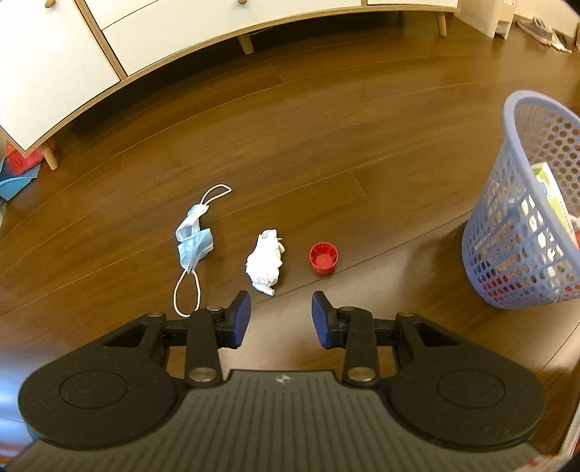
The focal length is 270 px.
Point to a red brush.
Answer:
(18, 170)

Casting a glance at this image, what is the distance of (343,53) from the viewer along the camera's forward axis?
580 mm

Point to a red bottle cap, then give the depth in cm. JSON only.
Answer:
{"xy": [324, 257], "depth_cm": 34.1}

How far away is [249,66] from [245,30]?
0.395 feet

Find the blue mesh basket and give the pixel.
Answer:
(525,232)

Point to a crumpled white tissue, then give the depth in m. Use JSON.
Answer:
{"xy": [265, 260], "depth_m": 0.330}

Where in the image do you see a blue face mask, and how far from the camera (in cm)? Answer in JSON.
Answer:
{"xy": [193, 241], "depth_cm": 32.4}

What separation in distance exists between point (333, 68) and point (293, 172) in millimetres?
331

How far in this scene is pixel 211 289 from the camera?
13.92 inches

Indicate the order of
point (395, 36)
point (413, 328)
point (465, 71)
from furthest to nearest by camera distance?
point (395, 36) → point (465, 71) → point (413, 328)

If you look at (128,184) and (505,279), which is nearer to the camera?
(505,279)

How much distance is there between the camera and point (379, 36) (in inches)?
24.38

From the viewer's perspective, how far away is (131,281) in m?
0.379

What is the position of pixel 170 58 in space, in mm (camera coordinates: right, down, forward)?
(-254, -388, 482)

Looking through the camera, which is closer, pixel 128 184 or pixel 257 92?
pixel 128 184

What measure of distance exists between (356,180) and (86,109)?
2.098 ft

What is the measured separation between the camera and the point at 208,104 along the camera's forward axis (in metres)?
0.550

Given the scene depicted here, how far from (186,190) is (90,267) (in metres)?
0.239

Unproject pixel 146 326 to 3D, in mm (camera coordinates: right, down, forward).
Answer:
(-48, 34, 83)

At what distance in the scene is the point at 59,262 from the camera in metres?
0.426

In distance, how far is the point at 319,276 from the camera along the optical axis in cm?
33.9

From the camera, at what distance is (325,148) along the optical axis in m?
0.434
